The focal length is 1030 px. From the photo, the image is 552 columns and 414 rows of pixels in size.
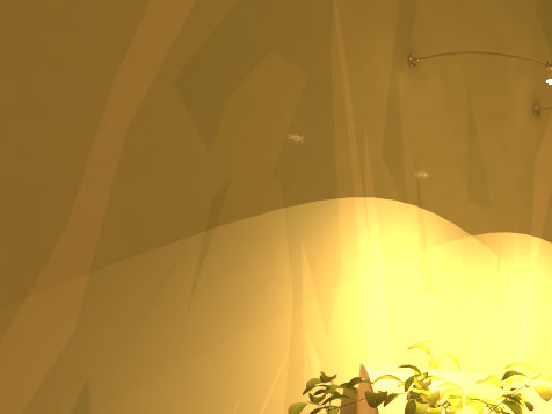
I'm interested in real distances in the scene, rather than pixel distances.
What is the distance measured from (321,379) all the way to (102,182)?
70cm

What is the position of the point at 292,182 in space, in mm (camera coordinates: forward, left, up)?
(2685, -45, 63)

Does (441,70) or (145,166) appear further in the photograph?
(441,70)

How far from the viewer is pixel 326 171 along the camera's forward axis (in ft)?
9.07

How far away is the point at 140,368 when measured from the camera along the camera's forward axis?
234 centimetres

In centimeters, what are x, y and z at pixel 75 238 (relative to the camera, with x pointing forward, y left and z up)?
(226, 43, -7)

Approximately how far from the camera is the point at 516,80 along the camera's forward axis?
11.0 ft

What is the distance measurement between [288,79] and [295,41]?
0.11 meters

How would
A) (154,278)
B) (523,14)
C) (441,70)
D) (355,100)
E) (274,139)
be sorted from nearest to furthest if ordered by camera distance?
(154,278) < (274,139) < (355,100) < (441,70) < (523,14)

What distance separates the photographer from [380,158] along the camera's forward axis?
9.55 ft

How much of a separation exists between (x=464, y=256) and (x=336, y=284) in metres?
0.55

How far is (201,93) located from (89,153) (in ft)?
1.16

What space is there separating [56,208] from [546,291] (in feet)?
5.89

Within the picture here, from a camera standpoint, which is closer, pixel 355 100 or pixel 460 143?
pixel 355 100

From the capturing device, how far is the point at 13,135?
2191 millimetres

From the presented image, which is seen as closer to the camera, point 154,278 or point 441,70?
point 154,278

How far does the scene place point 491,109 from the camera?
3.26 metres

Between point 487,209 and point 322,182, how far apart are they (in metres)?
0.70

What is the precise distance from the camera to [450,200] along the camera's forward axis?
3.09m

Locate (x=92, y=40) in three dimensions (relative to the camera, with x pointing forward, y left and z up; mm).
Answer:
(2337, 410, 374)

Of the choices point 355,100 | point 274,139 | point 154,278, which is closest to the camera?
point 154,278

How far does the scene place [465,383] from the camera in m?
2.94

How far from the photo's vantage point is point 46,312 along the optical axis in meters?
2.20
